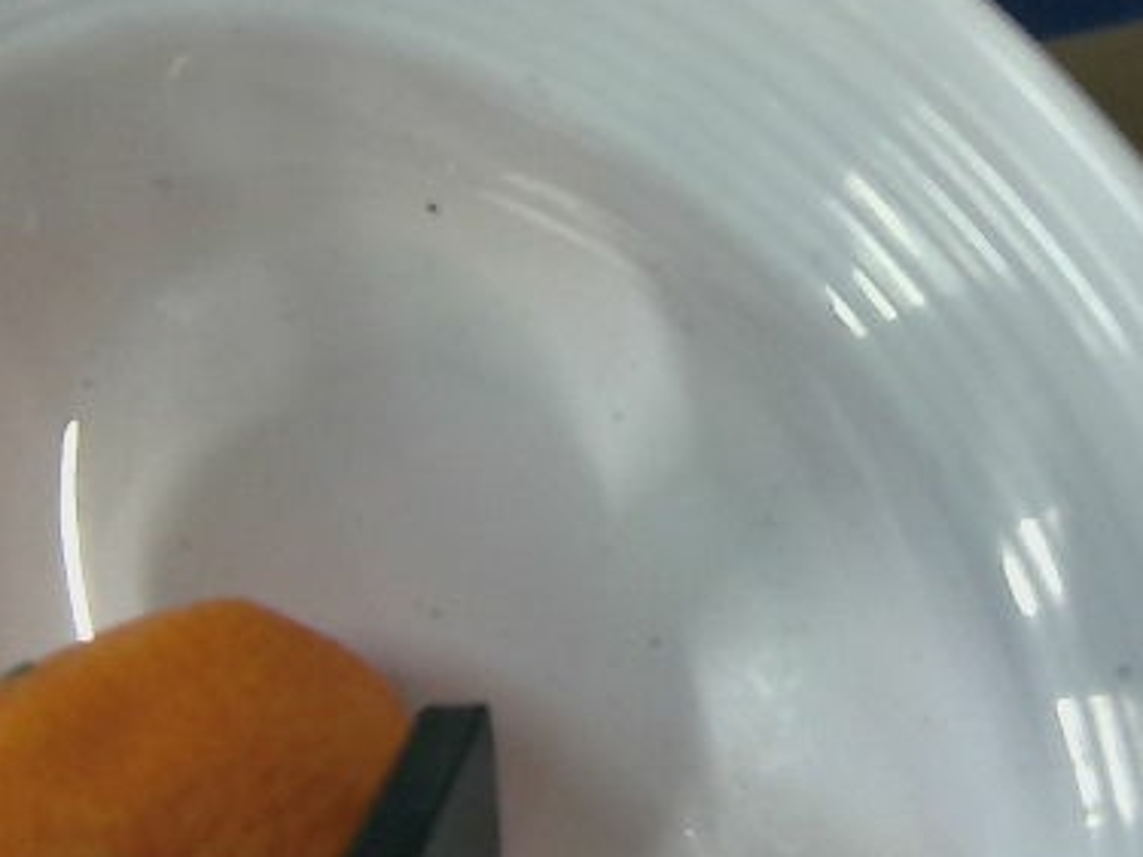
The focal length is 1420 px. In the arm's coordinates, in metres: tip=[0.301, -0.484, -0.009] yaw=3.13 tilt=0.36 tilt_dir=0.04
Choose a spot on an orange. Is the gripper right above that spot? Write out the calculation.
Orange: pixel (199, 754)
Spot straight below the gripper: (887, 739)
Offset right in the picture ≈ -0.055 m
Offset up in the picture ≈ 0.012 m
Picture right, in the arm's axes = (cos(yaw), sin(yaw)) = (cos(3.13), sin(3.13)) = (-1.000, 0.012)
Picture up, in the arm's axes = (-sin(yaw), cos(yaw)) = (-0.012, -1.000)
Move = offset right × picture right + offset up × picture up = -0.055 × (-1.000, 0.012) + 0.012 × (-0.012, -1.000) = (0.055, -0.013) m
Goal = tip + move = (0.301, -0.484) + (0.055, -0.013) = (0.356, -0.497) m
Distance to move = √(0.055² + (-0.013)²) = 0.057 m
Lined up (within 0.02 m)? 0.057 ≥ 0.02, so no
